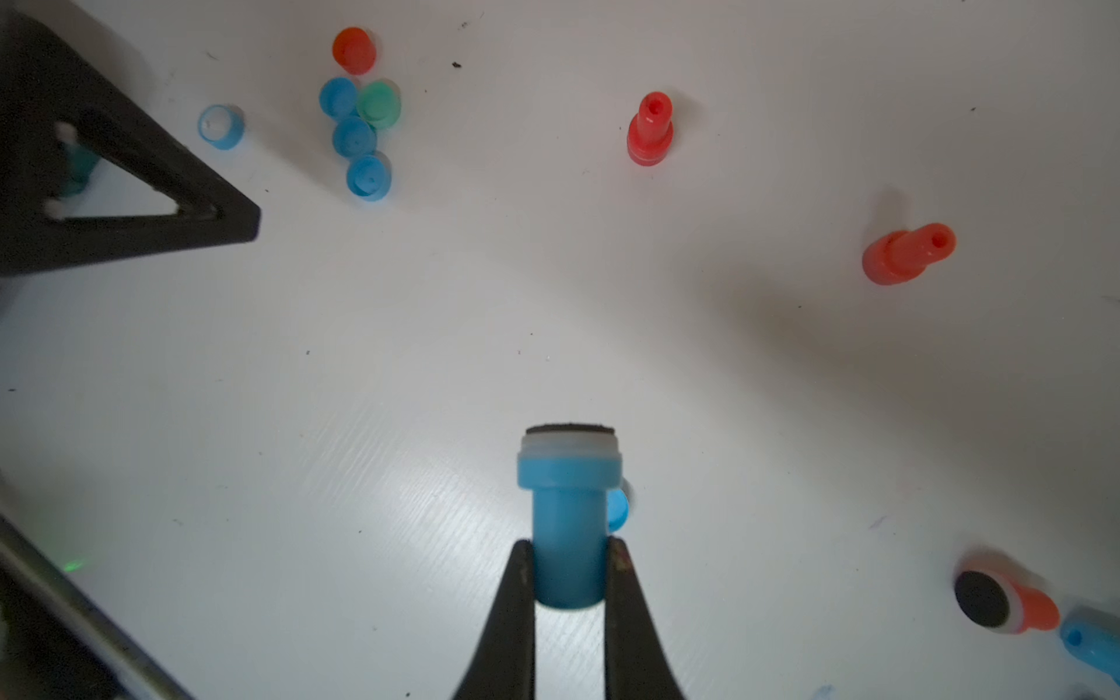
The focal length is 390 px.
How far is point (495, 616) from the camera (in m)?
0.07
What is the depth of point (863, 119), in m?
0.23
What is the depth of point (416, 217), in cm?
24.4
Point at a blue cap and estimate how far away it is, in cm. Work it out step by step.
Pixel: (367, 176)
Endpoints: (365, 155), (372, 200)
Apparent size = sqrt((372 - 365)**2 + (200 - 155)**2) = 46 px
True size ~ 2.7 cm
Distance = focal length * true size / apparent size = 390 * 2.7 / 46 = 22.9 cm
